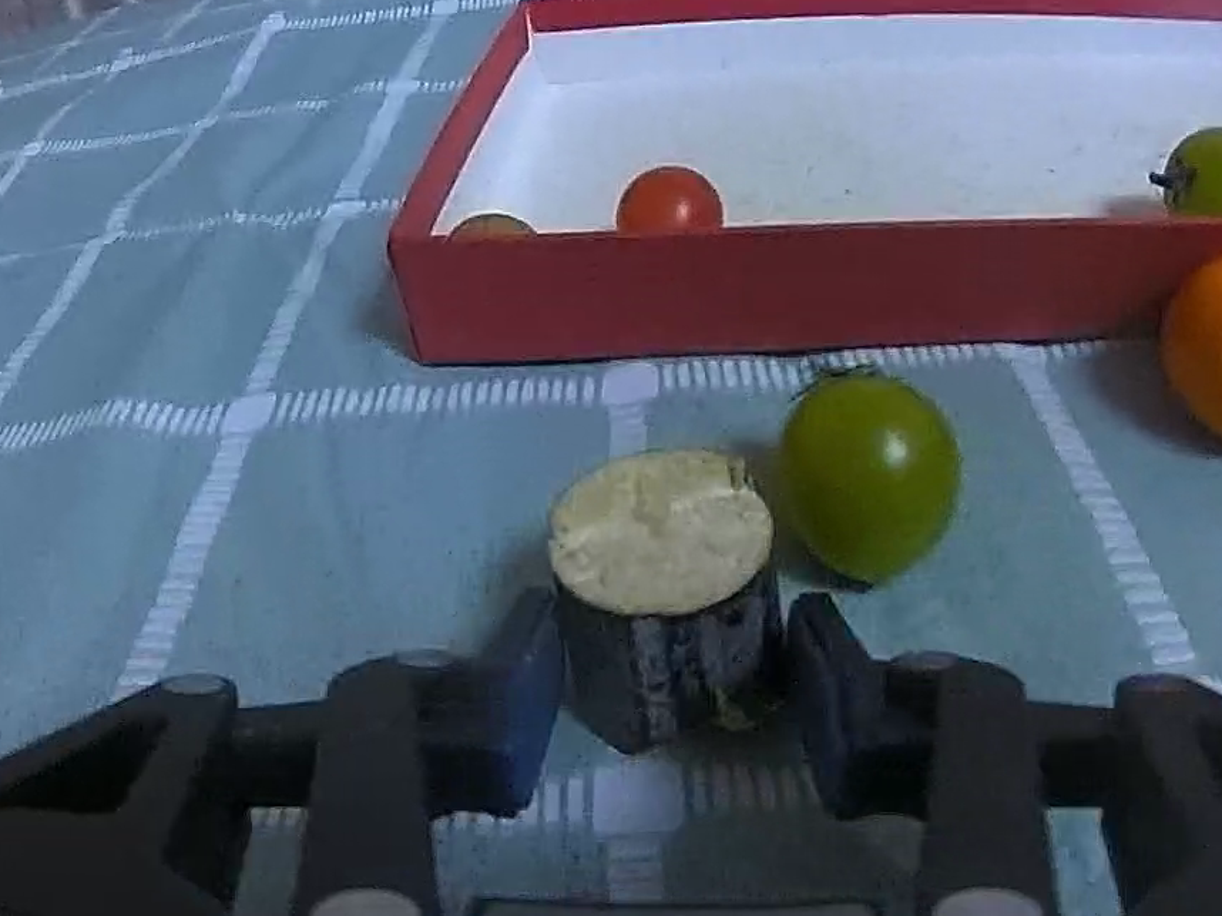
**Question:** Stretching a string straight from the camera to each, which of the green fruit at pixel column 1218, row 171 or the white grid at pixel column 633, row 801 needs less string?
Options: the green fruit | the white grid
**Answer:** the white grid

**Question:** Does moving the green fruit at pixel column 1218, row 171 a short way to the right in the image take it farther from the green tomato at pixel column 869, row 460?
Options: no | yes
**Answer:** yes

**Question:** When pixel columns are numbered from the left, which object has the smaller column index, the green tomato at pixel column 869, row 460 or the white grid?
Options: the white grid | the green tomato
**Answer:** the white grid

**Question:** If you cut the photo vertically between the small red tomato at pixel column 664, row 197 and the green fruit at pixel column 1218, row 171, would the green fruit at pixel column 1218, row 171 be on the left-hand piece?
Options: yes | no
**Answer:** no

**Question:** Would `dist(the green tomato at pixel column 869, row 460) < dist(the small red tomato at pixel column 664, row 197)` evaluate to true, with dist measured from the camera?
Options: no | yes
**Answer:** yes

